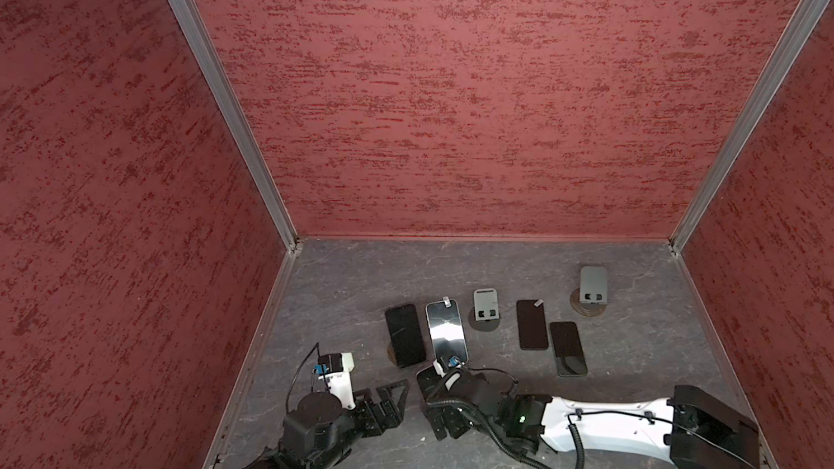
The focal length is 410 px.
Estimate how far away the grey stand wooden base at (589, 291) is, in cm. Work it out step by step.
Opposite edges: (589, 265), (589, 317)
Real size: about 13.9 cm
Size in the image = 317 - 265 = 52 px
Depth = focal length * real size / size in the image = 410 * 13.9 / 52 = 109.6 cm
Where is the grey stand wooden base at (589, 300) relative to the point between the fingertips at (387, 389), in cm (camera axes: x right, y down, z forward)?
45.7, -14.5, 28.8
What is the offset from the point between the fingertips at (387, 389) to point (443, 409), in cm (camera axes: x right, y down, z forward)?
10.3, 3.0, -2.2
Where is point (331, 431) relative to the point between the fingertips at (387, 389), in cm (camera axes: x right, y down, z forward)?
-3.5, 0.2, -19.6
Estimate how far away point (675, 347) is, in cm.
100.8
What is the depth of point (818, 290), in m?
0.778
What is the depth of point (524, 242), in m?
1.233
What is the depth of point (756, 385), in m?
0.939
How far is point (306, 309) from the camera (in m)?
1.074
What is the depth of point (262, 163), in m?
1.053
